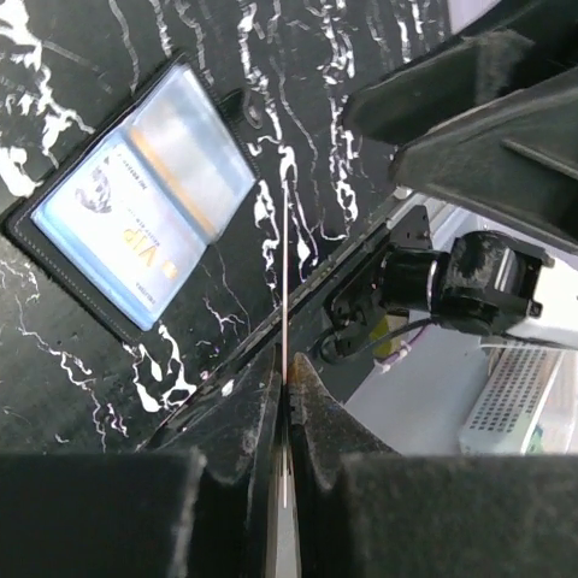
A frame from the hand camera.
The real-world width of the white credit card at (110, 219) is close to 9.2 cm.
